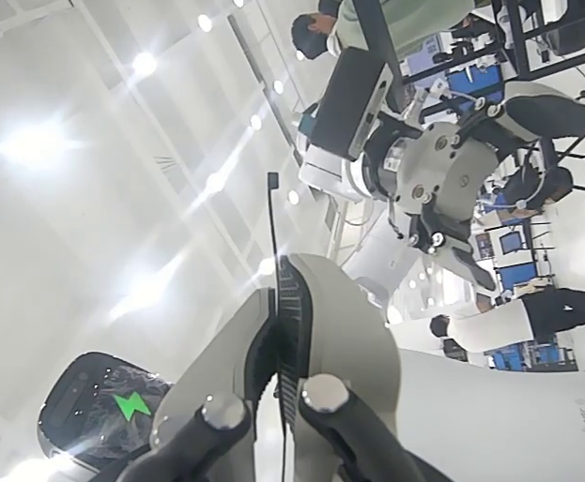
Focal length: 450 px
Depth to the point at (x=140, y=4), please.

About 15.0 ft.

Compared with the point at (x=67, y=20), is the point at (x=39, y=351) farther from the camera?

Nope.

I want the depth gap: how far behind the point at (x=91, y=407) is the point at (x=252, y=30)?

About 17.7 ft.

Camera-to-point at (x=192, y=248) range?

About 14.7 ft.

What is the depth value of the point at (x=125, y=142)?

About 13.3 ft.

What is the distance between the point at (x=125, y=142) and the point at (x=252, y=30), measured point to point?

About 9.1 ft.

